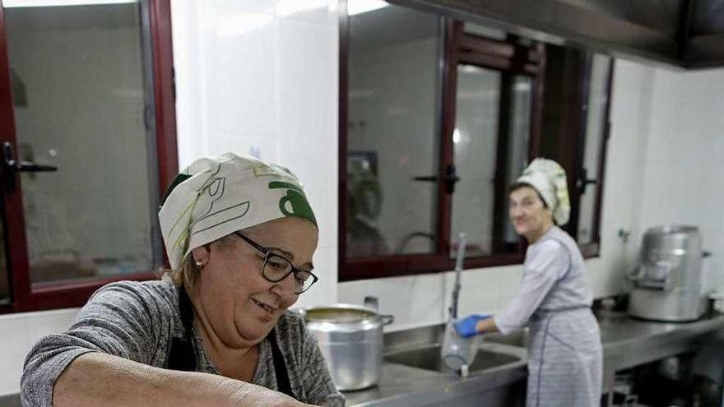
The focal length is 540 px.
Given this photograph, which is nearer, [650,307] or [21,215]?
[21,215]

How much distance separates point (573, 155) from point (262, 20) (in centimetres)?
198

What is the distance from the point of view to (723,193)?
3.08m

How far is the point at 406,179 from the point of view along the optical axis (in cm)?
269

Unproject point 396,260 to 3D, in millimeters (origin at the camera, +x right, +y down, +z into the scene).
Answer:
(142, 236, 2229)

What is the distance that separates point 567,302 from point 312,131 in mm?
1145

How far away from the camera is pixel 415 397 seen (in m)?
1.69

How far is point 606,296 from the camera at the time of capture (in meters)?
3.09

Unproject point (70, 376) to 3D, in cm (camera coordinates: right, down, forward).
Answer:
(-32, 19, 59)

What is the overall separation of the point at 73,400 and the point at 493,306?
226cm

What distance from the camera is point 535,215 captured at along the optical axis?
206 centimetres

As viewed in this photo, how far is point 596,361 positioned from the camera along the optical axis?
6.70 ft

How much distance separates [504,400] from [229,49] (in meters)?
1.58

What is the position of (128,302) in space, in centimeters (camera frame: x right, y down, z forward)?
(-34, 14, 78)

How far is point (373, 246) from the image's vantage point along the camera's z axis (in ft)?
7.96

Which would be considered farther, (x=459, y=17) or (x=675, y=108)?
(x=675, y=108)

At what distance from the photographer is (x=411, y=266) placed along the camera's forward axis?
2275mm

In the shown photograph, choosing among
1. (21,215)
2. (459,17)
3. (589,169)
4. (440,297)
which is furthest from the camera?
(589,169)

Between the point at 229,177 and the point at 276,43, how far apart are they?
37.9 inches

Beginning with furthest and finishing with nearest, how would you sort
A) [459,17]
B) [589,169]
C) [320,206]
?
[589,169] → [320,206] → [459,17]

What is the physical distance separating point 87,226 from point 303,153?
1198mm

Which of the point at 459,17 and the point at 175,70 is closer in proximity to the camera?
the point at 459,17

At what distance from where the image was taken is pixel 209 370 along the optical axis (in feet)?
2.89
